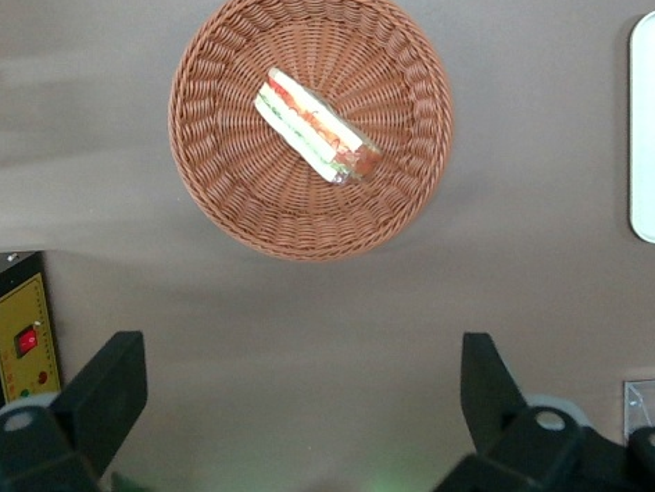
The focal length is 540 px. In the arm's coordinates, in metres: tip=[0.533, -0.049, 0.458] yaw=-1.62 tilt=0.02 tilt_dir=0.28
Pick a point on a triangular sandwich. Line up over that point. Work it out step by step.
Triangular sandwich: pixel (318, 128)
Spot straight below the gripper: (335, 174)
Error right in the picture ≈ -0.017 m
Error up in the picture ≈ 0.039 m
Picture right, in the arm's axes = (cos(yaw), sin(yaw)) = (cos(-1.62), sin(-1.62)) = (-0.049, -0.999)
Picture up, in the arm's axes = (-sin(yaw), cos(yaw)) = (0.999, -0.049)
Move = error right × picture right + error up × picture up = -0.017 × (-0.049, -0.999) + 0.039 × (0.999, -0.049) = (0.040, 0.015) m
New position = tip + move = (0.533, -0.049) + (0.040, 0.015) = (0.573, -0.034) m
Distance to move = √(0.040² + 0.015²) = 0.043 m
Lined up already (within 0.02 m)? 0.043 ≥ 0.02, so no
